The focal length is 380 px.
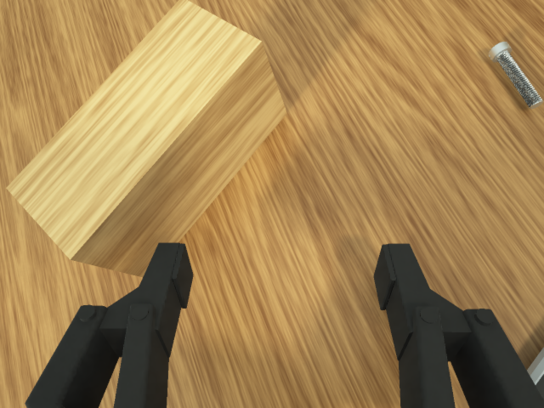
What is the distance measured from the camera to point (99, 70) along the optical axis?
212 millimetres

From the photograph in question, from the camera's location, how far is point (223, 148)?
15.3 cm

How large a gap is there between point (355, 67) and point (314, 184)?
0.195 ft

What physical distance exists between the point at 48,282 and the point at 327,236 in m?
0.13

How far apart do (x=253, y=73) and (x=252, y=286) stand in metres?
0.08

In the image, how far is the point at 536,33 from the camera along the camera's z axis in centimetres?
16.1

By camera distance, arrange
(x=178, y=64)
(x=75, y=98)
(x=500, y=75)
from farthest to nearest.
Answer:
1. (x=75, y=98)
2. (x=500, y=75)
3. (x=178, y=64)

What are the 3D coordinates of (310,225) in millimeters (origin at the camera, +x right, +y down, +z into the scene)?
(16, 9, 158)

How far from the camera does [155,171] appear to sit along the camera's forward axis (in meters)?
0.13

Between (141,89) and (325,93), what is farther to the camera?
(325,93)

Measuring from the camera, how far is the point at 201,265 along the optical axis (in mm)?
163

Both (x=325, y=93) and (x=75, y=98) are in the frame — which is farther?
(x=75, y=98)

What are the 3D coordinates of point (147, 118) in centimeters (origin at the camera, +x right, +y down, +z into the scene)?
(-4.3, -3.0, 13.3)

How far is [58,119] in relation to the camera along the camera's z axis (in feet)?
0.68

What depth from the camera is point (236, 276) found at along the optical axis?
158mm

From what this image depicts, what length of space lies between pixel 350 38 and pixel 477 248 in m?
0.11

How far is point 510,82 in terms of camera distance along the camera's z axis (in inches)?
6.19
